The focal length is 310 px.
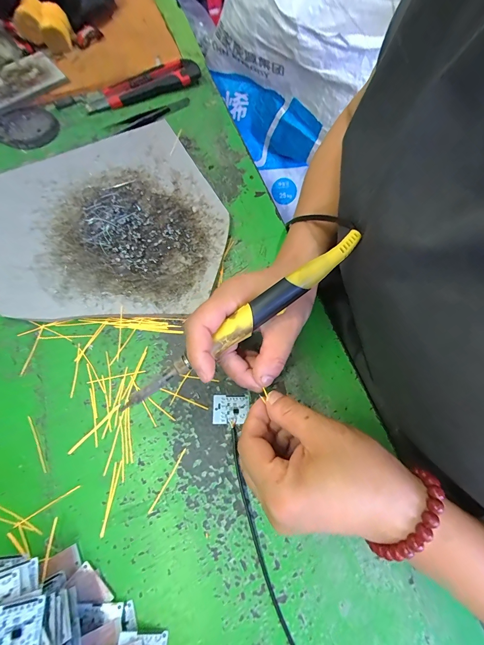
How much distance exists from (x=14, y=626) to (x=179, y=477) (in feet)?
0.390

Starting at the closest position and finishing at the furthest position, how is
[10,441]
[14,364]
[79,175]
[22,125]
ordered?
1. [10,441]
2. [14,364]
3. [79,175]
4. [22,125]

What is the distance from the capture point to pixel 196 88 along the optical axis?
1.501 ft

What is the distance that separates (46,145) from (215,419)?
1.381 ft

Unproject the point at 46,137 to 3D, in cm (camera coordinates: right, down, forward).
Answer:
(-26.2, -24.7, 40.8)

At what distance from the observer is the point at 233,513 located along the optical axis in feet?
0.786

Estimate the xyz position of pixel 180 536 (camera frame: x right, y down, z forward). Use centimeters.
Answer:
(-4.7, 16.4, 23.4)

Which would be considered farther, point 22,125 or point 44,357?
point 22,125

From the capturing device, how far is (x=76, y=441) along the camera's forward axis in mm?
261

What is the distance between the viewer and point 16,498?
24.4cm

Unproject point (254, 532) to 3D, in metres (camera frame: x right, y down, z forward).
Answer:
(0.009, 0.162, 0.235)

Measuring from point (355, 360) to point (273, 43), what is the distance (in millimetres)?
632

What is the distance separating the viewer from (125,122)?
42.3 cm

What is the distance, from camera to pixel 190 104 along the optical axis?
444 mm

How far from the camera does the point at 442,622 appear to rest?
21.2 centimetres

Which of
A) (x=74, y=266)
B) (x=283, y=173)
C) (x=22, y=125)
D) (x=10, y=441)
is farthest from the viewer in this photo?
(x=283, y=173)

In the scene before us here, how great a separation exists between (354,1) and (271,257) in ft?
2.435

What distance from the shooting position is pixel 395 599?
0.218 metres

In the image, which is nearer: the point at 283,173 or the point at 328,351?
the point at 328,351

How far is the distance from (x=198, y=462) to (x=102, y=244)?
243 mm

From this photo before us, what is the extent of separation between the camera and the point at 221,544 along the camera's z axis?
231 millimetres

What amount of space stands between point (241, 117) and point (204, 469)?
89.7 cm

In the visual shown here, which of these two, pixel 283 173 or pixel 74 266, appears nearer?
pixel 74 266
